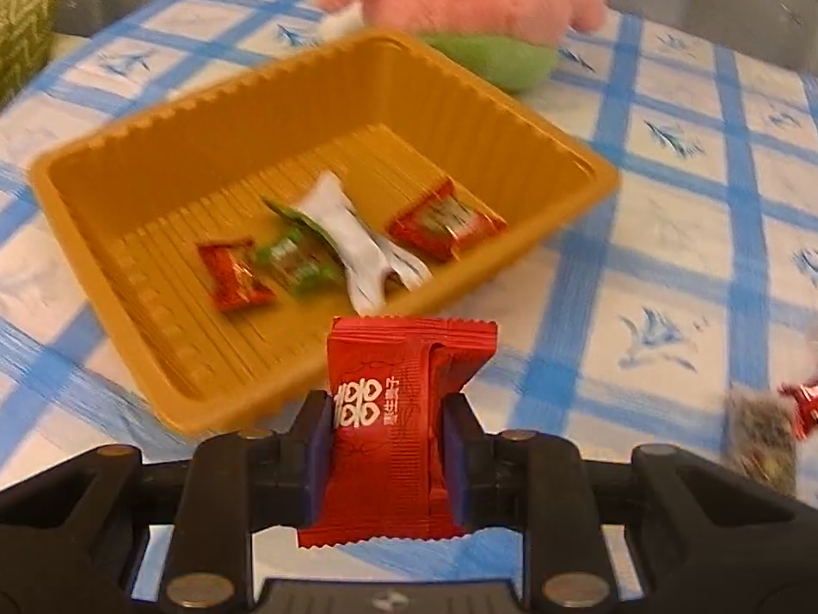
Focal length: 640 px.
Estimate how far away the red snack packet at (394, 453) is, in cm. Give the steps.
Physical size ≈ 5.4 cm
Edges: (382, 535), (415, 318)
Size in pixels = √((415 − 382)² + (535 − 318)²) = 219 px
Depth = focal length × physical size ÷ size in pixels = 640 × 5.4 ÷ 219 = 15.8 cm
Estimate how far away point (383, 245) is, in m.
0.353
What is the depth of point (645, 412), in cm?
31.2
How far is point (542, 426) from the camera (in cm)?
30.4
